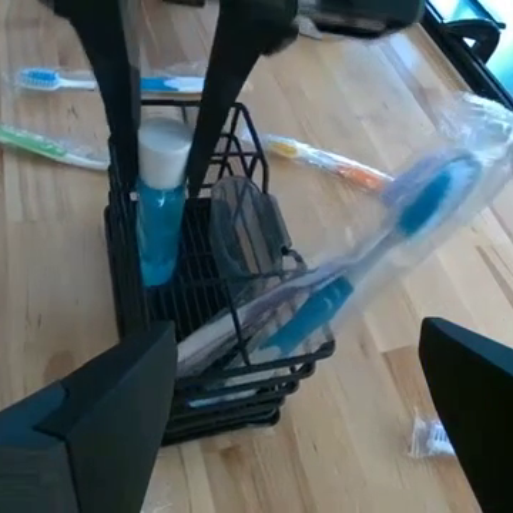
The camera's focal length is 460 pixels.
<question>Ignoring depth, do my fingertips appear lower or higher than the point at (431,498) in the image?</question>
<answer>Higher</answer>
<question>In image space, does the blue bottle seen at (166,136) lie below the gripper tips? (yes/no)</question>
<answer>No</answer>
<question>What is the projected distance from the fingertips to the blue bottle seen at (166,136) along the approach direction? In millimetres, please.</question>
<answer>92 millimetres</answer>
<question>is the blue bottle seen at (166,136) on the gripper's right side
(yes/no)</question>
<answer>No</answer>
